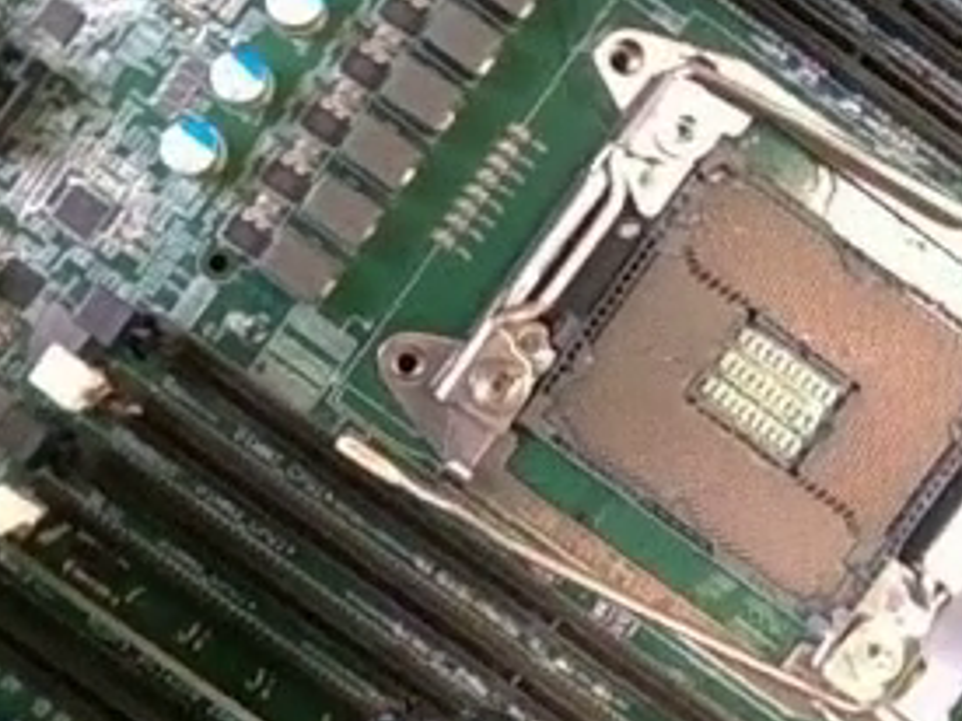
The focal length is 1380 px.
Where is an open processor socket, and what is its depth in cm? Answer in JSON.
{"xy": [799, 379], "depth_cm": 20.8}
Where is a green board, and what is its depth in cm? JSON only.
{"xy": [103, 47], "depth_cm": 20.9}
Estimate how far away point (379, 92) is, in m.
0.20
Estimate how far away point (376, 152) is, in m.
0.20
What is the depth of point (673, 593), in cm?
20.9
